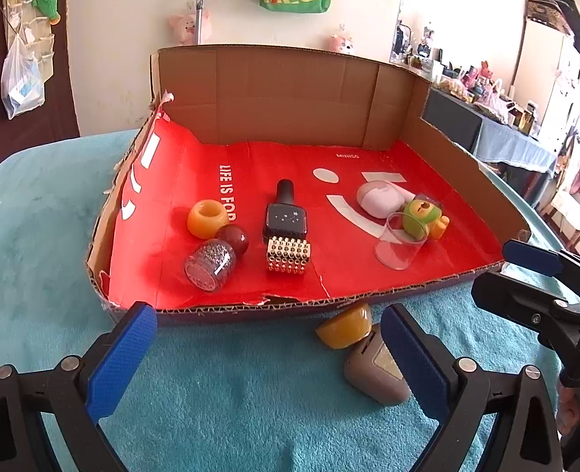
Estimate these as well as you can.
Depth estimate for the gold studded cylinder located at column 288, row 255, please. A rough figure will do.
0.19 meters
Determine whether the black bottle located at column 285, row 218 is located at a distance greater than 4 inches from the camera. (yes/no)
yes
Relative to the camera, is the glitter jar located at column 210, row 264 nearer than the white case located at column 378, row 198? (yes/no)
yes
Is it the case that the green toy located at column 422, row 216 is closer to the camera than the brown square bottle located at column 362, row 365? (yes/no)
no
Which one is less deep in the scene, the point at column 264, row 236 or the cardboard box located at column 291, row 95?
the point at column 264, row 236
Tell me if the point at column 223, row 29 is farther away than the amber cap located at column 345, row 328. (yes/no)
yes
